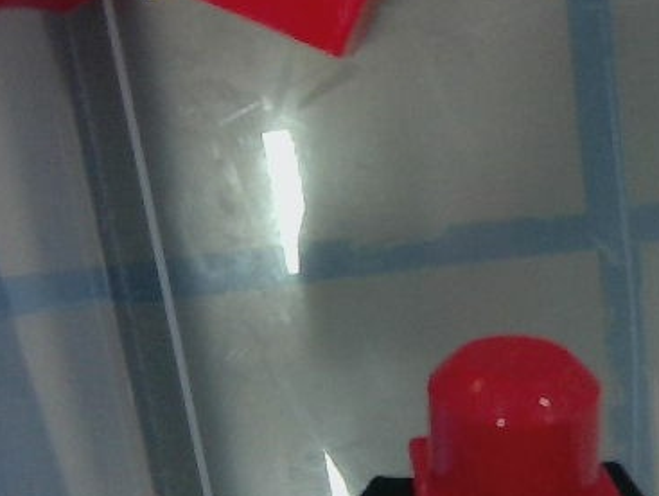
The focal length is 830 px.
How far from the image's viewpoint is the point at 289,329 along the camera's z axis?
0.209 meters

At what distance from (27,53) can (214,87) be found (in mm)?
41

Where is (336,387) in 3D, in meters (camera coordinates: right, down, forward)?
(0.002, 0.035, 0.211)

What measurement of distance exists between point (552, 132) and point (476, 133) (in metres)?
0.018

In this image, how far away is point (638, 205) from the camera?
0.192 meters

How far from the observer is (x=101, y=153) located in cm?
20.2

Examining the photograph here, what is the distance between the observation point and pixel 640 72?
184 millimetres

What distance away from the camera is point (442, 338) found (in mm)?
205

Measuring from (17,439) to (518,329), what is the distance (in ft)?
0.414

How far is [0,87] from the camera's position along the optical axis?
0.196m

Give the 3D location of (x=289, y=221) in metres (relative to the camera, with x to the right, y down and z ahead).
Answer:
(-0.009, -0.006, 0.202)

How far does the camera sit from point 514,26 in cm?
18.5

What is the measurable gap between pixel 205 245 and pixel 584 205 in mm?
91

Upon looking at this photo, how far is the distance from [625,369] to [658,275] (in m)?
0.025

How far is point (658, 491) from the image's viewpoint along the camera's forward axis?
0.137m

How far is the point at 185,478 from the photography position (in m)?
0.221

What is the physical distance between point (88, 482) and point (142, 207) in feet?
0.233

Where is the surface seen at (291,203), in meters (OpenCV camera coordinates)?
(-0.009, -0.011, 0.201)
